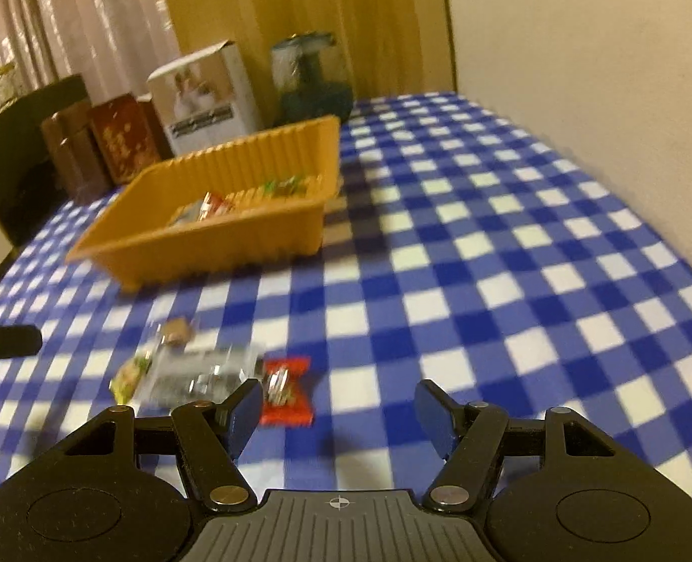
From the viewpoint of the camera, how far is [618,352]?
0.623 feet

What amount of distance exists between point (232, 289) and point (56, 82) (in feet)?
3.12

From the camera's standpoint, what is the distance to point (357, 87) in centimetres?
66.6

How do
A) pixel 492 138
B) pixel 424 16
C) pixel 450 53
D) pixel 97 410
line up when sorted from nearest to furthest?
pixel 97 410 → pixel 492 138 → pixel 424 16 → pixel 450 53

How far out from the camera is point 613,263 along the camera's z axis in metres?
0.25

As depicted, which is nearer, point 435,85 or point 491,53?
point 491,53

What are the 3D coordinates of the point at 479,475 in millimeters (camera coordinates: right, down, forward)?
(25, 36, 61)

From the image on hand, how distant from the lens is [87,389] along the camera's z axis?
24.7cm

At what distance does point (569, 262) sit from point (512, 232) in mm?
59

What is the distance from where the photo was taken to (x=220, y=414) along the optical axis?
0.09 metres

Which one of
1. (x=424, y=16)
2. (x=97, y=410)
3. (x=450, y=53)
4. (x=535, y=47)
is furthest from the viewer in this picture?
(x=450, y=53)

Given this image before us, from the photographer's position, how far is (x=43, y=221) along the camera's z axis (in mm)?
774

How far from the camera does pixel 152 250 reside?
0.30 m

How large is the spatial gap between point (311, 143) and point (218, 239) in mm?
193

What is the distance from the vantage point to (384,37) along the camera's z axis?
602mm

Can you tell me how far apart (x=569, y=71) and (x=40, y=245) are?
837 millimetres

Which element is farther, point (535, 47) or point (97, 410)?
point (535, 47)

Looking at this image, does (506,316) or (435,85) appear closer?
(506,316)

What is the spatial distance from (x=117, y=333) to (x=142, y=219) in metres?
0.18

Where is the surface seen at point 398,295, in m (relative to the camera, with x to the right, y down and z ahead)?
(0.038, 0.010, 0.268)

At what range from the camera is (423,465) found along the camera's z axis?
169mm

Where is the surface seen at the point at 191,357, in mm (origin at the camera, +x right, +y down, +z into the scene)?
(-100, 49, 225)

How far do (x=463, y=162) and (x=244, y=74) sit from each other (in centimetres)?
42.0
